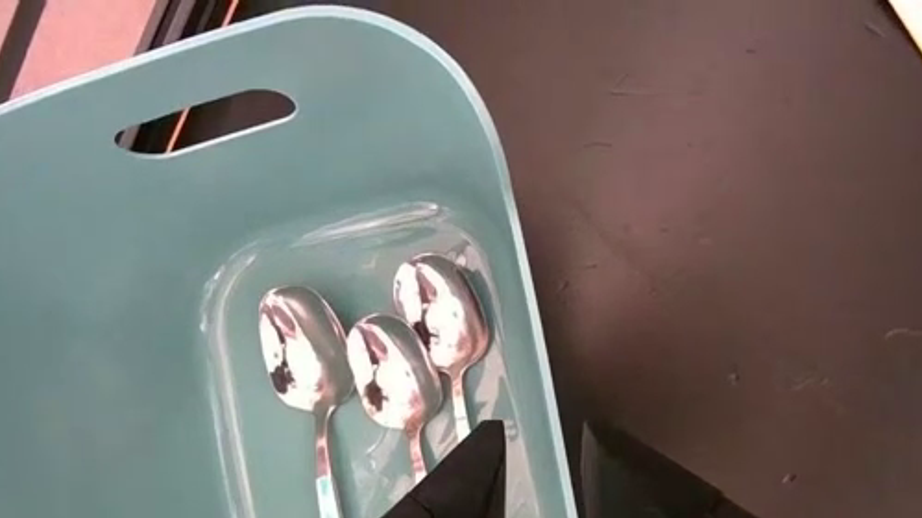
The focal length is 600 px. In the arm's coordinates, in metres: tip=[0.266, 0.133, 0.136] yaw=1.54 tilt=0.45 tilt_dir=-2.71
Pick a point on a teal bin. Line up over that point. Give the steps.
Teal bin: at (56, 370)
Spot straight below the gripper: (585, 402)
Offset right in the image ≈ -0.188 m
Offset up in the image ≈ 0.014 m
Image right, in the arm's axes = (cos(yaw), sin(yaw)) = (cos(1.54), sin(1.54)) = (0.031, 1.000)
Image up, in the arm's axes = (-sin(yaw), cos(yaw)) = (-1.000, 0.031)
Move = offset right * image right + offset up * image up = -0.188 * (0.031, 1.000) + 0.014 * (-1.000, 0.031) = (-0.020, -0.188) m
Goal = tip + move = (0.266, 0.133) + (-0.020, -0.188) = (0.246, -0.055) m
Length of the move = sqrt((-0.020)^2 + (-0.188)^2) = 0.189 m
Lined up before moving (within 0.02 m)? 0.189 >= 0.02, so no
